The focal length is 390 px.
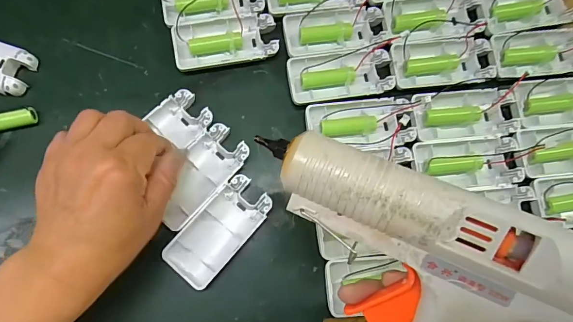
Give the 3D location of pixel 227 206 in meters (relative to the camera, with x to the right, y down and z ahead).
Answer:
(-0.051, 0.040, 0.329)

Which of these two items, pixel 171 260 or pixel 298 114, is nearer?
pixel 171 260

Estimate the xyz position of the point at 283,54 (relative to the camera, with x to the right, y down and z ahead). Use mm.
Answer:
(-4, -99, 365)

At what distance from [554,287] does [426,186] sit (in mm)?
73

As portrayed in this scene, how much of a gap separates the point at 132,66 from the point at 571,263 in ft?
1.15

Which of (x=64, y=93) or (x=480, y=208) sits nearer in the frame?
(x=480, y=208)

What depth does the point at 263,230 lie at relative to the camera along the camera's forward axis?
0.33 m

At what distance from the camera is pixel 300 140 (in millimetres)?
224

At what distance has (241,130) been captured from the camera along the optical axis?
1.146 feet

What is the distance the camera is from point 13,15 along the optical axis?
35.5cm

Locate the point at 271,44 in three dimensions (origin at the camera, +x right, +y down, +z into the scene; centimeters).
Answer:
(-1.4, -10.7, 35.9)

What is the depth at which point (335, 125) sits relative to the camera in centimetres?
34.6

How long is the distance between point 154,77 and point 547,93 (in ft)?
1.18

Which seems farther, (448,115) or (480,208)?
(448,115)

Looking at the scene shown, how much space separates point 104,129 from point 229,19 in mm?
163

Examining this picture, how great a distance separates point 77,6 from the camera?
36.4 cm

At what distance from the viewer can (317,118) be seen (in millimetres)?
346

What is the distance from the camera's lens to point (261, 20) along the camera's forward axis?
0.37m

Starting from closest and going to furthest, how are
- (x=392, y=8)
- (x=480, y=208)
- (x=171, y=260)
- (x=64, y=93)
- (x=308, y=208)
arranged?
(x=480, y=208) < (x=308, y=208) < (x=171, y=260) < (x=64, y=93) < (x=392, y=8)

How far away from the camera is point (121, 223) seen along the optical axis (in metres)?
0.24

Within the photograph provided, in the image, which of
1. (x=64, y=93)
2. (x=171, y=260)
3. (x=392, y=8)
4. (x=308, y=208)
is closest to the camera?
(x=308, y=208)

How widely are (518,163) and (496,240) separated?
0.617ft

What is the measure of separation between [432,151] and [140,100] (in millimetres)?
267
